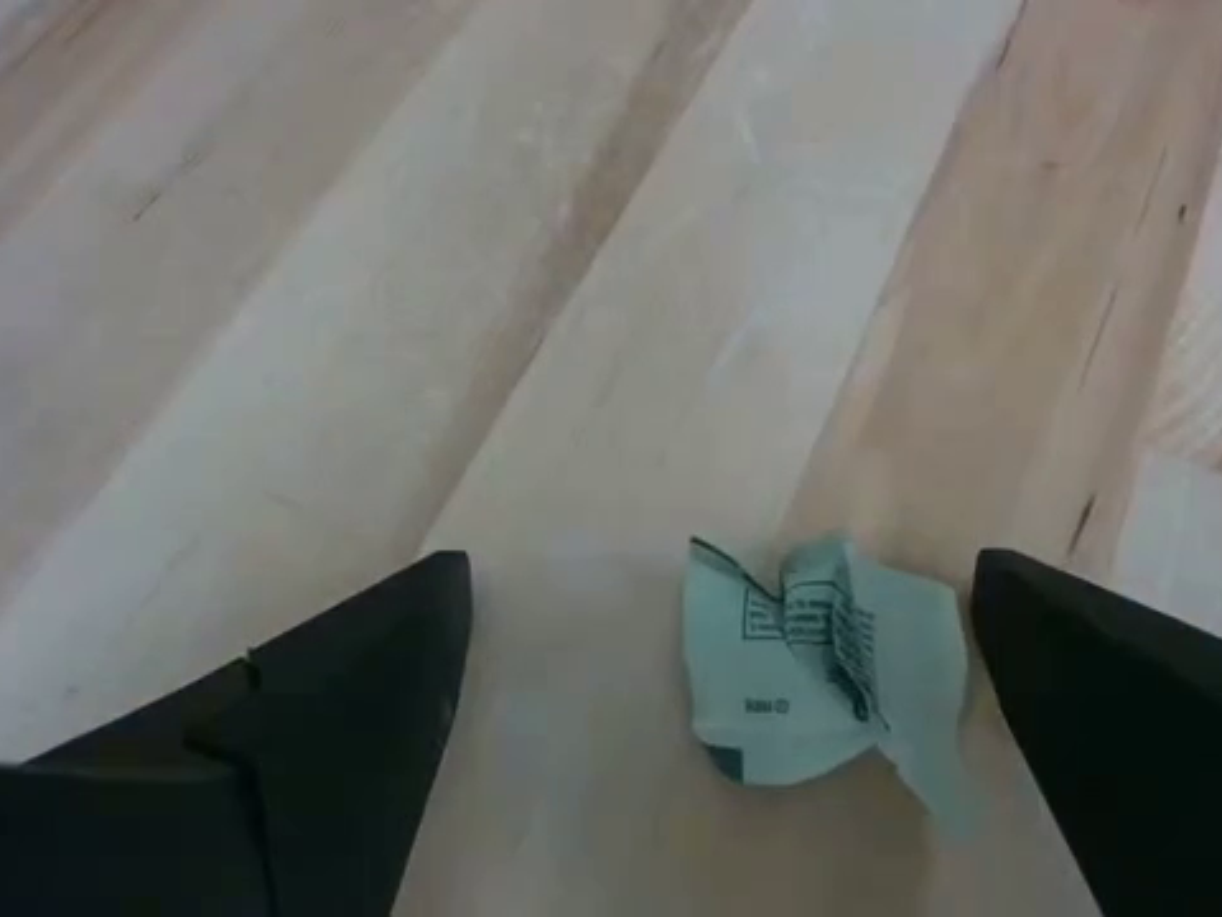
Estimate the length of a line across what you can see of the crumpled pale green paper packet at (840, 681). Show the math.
True span ≈ 3.4 cm
Edge pixels: (685, 676), (964, 686)
Apparent span = √((964 - 685)² + (686 - 676)²) = 279 px
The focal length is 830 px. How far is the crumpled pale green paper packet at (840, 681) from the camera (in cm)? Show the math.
Depth = focal length · true span / apparent span = 830 · 3.4 / 279 = 10.1 cm
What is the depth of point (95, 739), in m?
0.061
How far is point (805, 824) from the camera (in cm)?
9.9
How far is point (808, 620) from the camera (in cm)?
10.0
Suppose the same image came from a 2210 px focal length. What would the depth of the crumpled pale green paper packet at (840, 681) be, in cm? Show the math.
Depth = focal length · true span / apparent span = 2210 · 3.4 / 279 = 26.9 cm
